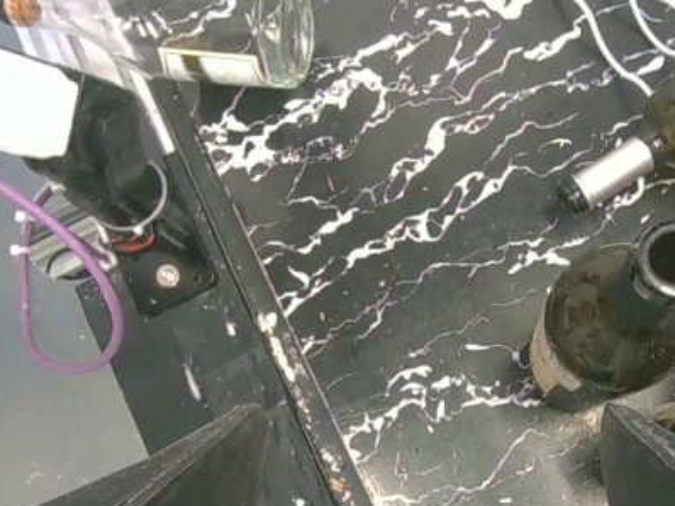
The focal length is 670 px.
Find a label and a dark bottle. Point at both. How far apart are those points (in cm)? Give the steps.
Label: pixel (190, 67), depth ~ 52.1 cm
Dark bottle: pixel (616, 326), depth ~ 29.1 cm
Gap across the image ~ 34.3 cm
Depth gap = 52.1 - 29.1 = 23.0 cm
Straight-line distance = sqrt(gap across the image**2 + depth gap**2) = sqrt(34.3**2 + 23.0**2) = 41.3 cm
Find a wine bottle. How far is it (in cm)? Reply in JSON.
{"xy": [231, 24], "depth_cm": 50.4}
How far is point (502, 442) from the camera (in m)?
0.505
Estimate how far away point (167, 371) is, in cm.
53.5
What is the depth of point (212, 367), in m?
0.535
